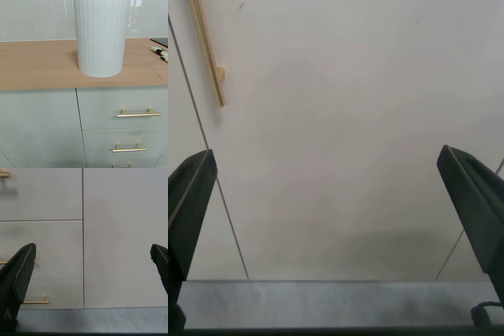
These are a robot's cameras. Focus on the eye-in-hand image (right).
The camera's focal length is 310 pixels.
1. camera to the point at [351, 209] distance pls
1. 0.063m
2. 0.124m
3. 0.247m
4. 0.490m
4. 0.490m
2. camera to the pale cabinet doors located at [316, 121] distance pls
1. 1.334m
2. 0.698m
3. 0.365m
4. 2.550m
3. 0.365m
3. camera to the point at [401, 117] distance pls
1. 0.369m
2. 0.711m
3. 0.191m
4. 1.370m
1. 0.369m
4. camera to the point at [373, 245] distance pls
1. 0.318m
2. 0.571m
2. 0.571m
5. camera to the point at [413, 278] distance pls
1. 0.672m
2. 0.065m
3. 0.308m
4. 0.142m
1. 0.672m
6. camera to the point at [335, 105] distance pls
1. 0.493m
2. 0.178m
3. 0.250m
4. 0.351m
4. 0.351m
